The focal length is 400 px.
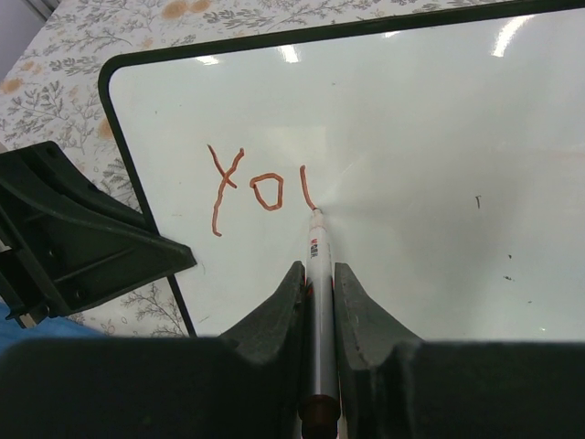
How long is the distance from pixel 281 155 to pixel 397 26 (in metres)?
0.081

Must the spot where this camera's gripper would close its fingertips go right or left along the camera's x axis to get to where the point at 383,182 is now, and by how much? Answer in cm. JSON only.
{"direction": "right", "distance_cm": 3.5}

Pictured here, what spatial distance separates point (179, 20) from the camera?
1.821 feet

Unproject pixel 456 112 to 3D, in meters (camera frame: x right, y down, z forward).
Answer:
(0.072, -0.047, 0.169)

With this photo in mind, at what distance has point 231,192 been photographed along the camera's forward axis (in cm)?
22.3

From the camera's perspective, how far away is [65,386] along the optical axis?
3.3 cm

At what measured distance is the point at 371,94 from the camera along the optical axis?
0.178 metres

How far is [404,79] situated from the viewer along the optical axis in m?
0.170

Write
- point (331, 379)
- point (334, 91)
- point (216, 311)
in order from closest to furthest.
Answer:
point (331, 379), point (334, 91), point (216, 311)

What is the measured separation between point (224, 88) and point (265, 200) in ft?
0.203

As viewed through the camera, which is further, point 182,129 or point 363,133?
point 182,129

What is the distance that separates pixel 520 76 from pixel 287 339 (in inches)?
5.70

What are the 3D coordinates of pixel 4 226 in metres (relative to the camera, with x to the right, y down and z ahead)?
(-0.156, 0.004, 0.226)

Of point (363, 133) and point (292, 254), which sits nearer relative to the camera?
point (363, 133)

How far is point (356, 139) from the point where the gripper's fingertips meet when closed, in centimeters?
7.5

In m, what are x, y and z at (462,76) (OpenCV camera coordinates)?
(0.072, -0.060, 0.161)

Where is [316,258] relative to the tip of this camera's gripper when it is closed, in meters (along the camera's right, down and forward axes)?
(-0.002, -0.005, 0.002)

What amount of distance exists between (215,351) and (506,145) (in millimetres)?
171

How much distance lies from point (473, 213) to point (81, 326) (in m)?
0.345

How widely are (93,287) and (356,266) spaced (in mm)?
163

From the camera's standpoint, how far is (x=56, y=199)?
234mm

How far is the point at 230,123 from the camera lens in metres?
0.203

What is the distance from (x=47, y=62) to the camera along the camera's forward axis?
598 millimetres

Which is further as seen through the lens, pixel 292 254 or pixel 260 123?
pixel 292 254

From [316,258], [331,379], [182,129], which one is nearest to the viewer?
[331,379]

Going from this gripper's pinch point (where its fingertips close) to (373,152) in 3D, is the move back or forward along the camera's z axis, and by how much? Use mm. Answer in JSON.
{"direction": "forward", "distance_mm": 42}

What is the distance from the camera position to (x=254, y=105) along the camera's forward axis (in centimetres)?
19.6
